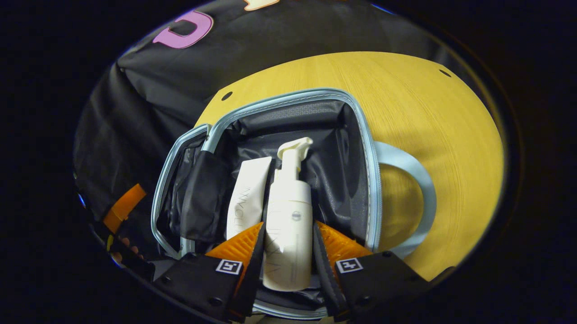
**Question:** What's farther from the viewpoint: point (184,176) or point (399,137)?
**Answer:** Point (184,176).

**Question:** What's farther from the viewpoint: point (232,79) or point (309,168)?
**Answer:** Point (232,79).

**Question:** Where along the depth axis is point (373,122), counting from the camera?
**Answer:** 184 mm.

